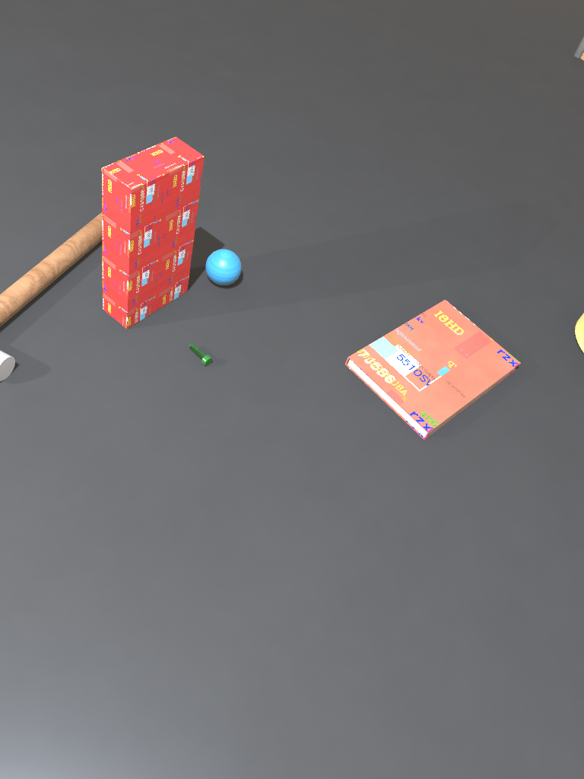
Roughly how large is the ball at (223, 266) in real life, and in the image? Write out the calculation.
Actual size ≈ 4.1 cm
Opposite edges: (210, 254), (236, 279)
Size in pixels = √((236 - 210)² + (279 - 254)²) = 36 px
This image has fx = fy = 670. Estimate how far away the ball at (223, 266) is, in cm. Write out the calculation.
Depth = focal length × actual size / size in pixels = 670 × 4.1 / 36 = 76.3 cm
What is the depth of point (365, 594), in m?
0.611
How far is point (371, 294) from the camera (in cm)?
86.9
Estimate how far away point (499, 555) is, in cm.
66.7
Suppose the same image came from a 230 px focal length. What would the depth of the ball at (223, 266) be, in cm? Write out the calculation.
Depth = focal length × actual size / size in pixels = 230 × 4.1 / 36 = 26.2 cm
